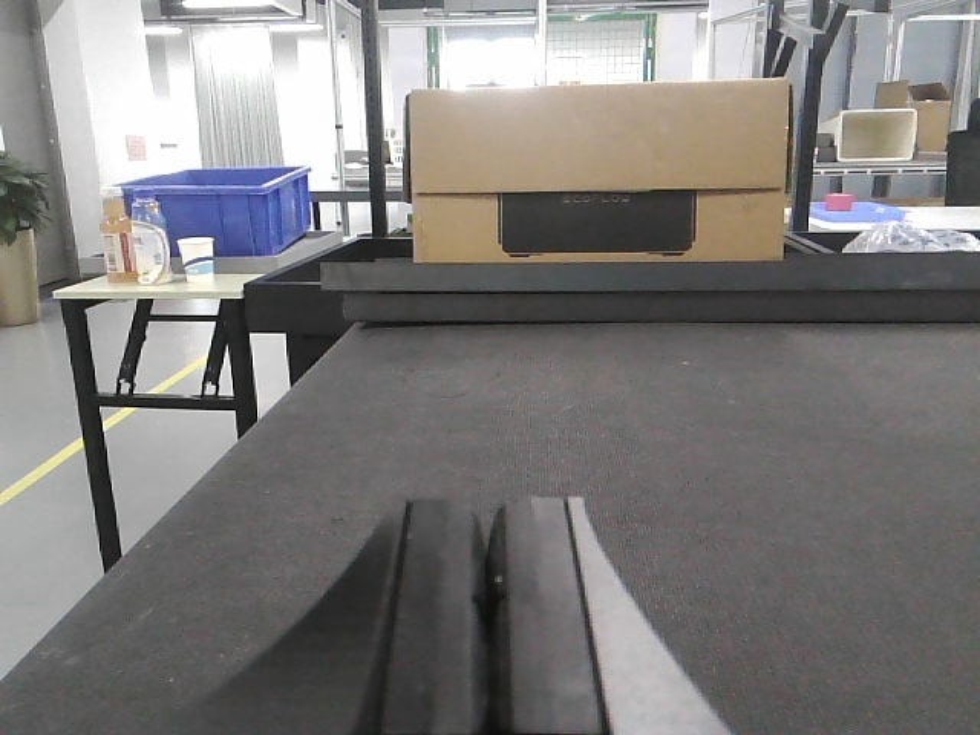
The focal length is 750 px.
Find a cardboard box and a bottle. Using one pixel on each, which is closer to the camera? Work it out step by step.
Cardboard box: at (597, 170), depth: about 94.7 cm
Bottle: at (121, 244), depth: about 153.7 cm
Depths: 94.7 < 153.7
Answer: cardboard box
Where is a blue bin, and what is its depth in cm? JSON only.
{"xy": [222, 207], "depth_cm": 153.7}
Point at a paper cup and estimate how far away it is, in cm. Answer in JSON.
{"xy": [196, 254], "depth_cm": 145.9}
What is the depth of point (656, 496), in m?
0.498
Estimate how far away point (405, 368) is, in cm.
78.9
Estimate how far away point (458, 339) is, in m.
0.888
